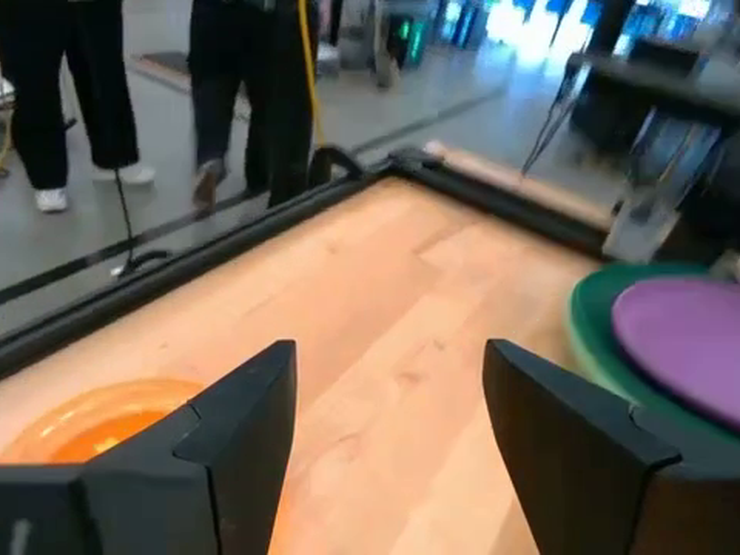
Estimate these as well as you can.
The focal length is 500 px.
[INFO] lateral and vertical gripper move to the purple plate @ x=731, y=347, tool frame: 28.9 centimeters right; 12.2 centimeters down
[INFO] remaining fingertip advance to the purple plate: 24.6 centimeters
